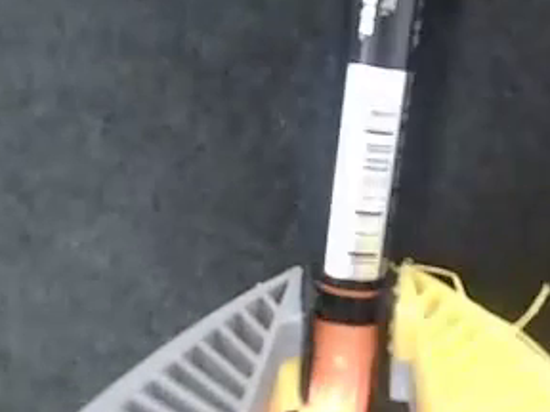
Question: Can you tell how far the pen at (390, 14) is from the camera, in inches? Format: JSON
Answer: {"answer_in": 4.2}

Question: Tell me the distance from the viewpoint to point (528, 227). Measure in inches. Format: JSON
Answer: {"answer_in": 4.6}

Question: Depth to point (205, 344), please. Measure in inches. Format: JSON
Answer: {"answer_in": 4.1}

Question: Let me know the depth of point (2, 20). Measure in inches. Format: JSON
Answer: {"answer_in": 4.9}

Question: Check: point (390, 330) nearer than 8 in to camera? Format: JSON
Answer: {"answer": true}

Question: What's the camera depth reading for point (337, 342), in inches? Format: JSON
Answer: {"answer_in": 4.4}

